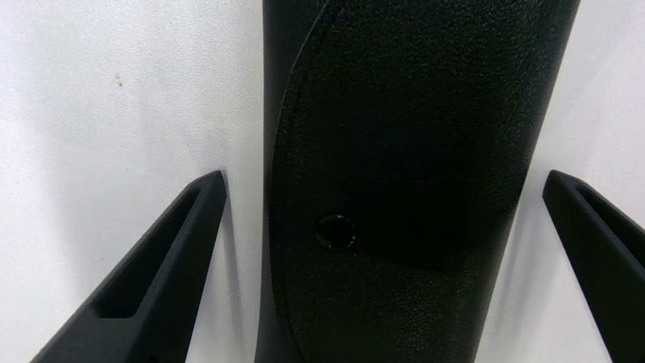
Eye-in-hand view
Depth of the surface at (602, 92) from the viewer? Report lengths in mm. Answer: That's 126 mm.
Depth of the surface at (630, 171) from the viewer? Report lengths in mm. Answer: That's 137 mm.
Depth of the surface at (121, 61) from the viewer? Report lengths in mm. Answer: That's 117 mm.
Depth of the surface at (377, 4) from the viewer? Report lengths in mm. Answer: That's 84 mm.
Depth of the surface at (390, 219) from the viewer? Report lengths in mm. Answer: That's 100 mm.
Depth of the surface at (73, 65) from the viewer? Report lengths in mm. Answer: That's 117 mm.
